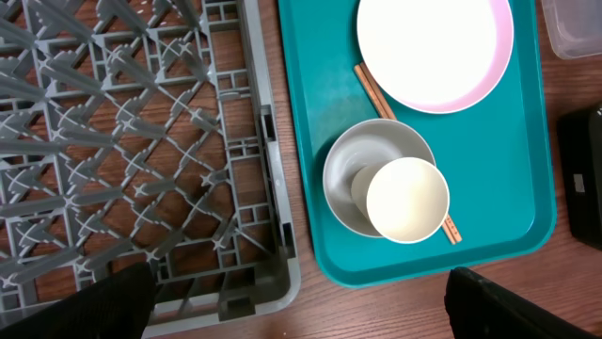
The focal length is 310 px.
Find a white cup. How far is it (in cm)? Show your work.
Pixel: (400, 189)
Edge pixels: (393, 161), (411, 243)
Apparent span = √((411 - 393)² + (243 - 161)²) = 84 px
Real span ≈ 7.5 cm
Distance = focal length · real span / apparent span = 310 · 7.5 / 84 = 27.7 cm
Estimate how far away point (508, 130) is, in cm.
37.6
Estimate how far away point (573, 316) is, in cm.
39.6
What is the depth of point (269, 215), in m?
0.33
